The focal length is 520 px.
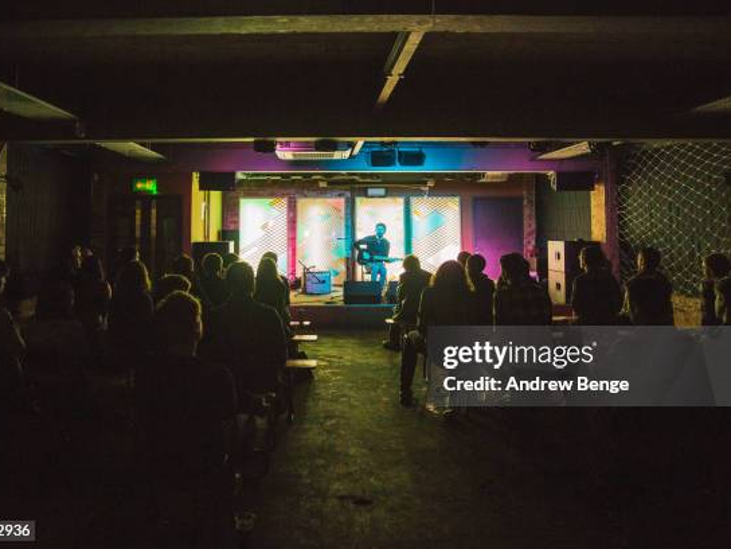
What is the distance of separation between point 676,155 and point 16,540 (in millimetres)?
8659

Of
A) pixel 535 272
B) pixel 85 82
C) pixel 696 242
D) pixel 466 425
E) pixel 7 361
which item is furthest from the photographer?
pixel 535 272

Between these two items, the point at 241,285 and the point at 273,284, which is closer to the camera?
the point at 241,285

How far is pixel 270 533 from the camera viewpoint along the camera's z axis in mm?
2698

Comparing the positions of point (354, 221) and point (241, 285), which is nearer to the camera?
point (241, 285)

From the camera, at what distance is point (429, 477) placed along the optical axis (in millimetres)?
3429

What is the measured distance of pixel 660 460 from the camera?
3616 millimetres

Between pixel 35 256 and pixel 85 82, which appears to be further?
pixel 35 256

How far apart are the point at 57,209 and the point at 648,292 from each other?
8.81 metres

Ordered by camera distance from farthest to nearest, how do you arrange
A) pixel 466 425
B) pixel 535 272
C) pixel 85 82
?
pixel 535 272 > pixel 85 82 > pixel 466 425

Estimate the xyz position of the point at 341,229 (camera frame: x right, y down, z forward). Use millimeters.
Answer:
(-614, -1165, 13333)

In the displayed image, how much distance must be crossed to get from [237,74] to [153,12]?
7.18 feet

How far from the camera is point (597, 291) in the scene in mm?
4617

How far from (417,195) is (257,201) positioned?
4.15m

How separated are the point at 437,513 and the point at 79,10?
12.5ft

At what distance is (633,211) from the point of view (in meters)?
8.80

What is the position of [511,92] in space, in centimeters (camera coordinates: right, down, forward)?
(165, -206, 587)

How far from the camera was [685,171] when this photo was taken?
746 centimetres

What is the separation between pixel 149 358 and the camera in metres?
2.21

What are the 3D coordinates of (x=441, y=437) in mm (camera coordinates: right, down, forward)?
(609, 1313, 4156)

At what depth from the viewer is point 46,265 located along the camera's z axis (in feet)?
26.8

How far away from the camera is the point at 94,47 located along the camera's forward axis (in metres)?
4.43

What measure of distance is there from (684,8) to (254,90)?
413 centimetres
